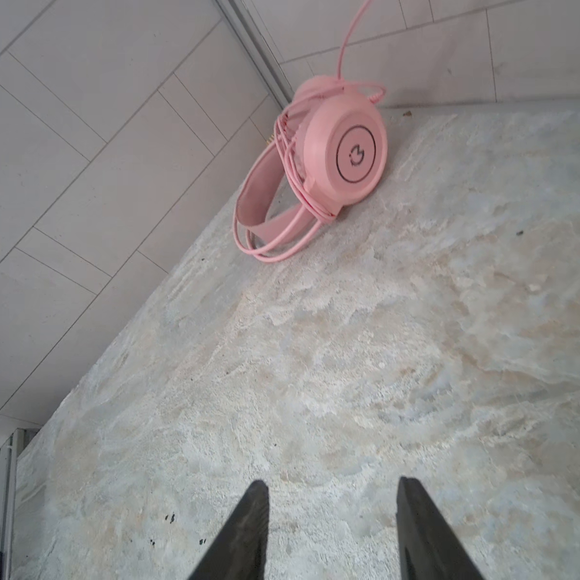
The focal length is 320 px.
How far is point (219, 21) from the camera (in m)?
0.535
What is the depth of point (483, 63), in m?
0.353
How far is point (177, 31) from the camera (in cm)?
51.0
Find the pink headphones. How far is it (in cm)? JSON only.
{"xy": [328, 143], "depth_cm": 31.4}
